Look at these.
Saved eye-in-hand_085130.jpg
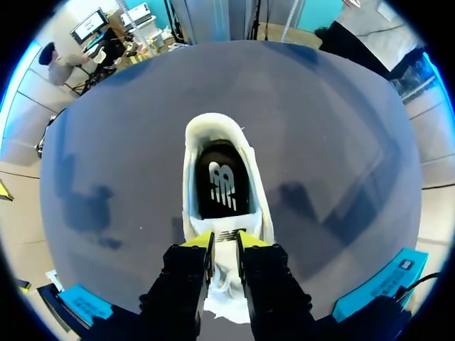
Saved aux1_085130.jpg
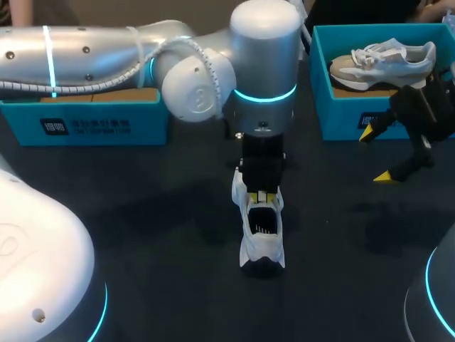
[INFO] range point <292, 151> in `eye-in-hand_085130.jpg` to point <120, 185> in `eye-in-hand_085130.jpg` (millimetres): 309
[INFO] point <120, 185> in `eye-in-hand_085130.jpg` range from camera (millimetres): 228
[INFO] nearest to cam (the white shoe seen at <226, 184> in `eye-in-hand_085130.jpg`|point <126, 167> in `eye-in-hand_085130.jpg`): white shoe seen at <226, 184> in `eye-in-hand_085130.jpg`
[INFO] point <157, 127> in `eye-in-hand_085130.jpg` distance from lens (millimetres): 238
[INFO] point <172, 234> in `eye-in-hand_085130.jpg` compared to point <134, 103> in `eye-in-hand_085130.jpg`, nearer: point <172, 234> in `eye-in-hand_085130.jpg`
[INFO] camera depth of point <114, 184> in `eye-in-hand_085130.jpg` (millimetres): 230
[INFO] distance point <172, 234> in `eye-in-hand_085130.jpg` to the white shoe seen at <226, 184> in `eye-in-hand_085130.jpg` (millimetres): 124
